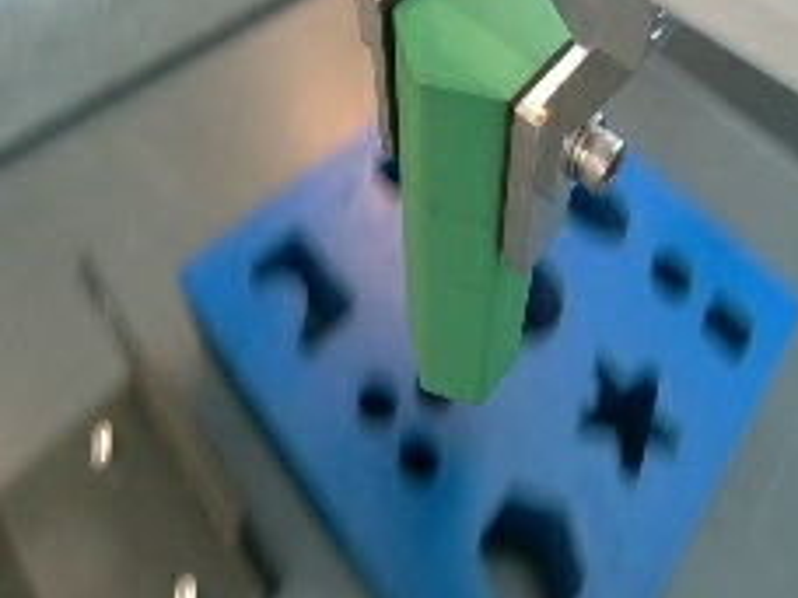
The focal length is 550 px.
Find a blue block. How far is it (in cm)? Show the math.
Pixel: (656, 337)
Opposite edges: (334, 529), (743, 254)
Size in pixels = sqrt((743 - 334)^2 + (529 - 254)^2) = 493 px
Actual size: about 23.7 cm
Depth = focal length * actual size / size in pixels = 550 * 23.7 / 493 = 26.4 cm
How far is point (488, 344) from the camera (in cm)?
16.2
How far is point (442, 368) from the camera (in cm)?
17.6
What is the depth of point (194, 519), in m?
0.25
